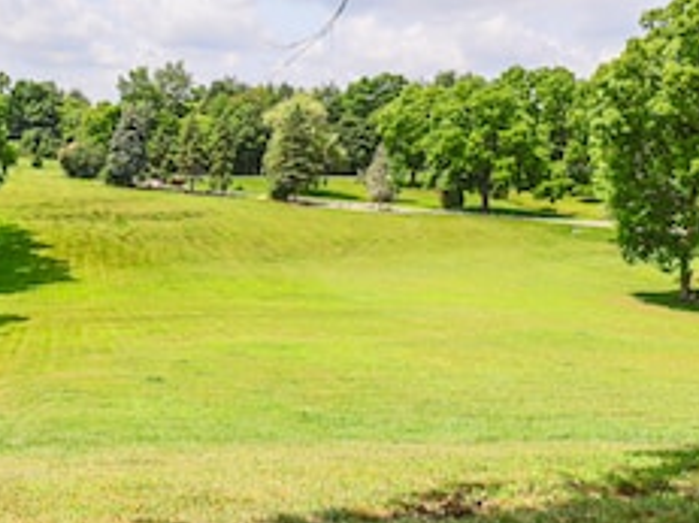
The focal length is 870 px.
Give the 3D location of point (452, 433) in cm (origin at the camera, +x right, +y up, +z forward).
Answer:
(133, -240, 1337)

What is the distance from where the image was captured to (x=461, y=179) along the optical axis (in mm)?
74620

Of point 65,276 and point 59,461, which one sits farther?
point 65,276

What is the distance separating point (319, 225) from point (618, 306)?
89.3 ft

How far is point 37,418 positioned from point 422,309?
768 inches

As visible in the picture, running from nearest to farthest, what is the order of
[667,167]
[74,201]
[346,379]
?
[346,379]
[667,167]
[74,201]

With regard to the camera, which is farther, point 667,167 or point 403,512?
point 667,167

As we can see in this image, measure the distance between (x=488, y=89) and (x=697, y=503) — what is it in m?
70.7

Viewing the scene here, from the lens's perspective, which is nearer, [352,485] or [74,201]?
[352,485]

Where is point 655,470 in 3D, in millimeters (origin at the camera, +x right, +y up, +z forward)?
(2784, -1919, 9305)

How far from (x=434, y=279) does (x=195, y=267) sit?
38.4 feet

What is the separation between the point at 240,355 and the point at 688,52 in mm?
20913

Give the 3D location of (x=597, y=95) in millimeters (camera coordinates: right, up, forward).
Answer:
(9823, 7014, 37710)

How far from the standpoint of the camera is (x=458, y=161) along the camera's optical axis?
2873 inches

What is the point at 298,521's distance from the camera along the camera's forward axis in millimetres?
7067

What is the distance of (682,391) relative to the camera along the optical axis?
18.2 metres

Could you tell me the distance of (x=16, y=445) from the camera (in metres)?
11.4

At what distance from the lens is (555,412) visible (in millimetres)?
15473

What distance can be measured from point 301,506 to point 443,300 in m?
28.2

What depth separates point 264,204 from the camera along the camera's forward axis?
237 ft

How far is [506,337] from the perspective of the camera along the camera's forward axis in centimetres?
2517

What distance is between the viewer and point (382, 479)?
28.3 ft

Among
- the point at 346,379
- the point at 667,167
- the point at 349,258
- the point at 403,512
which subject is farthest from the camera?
the point at 349,258
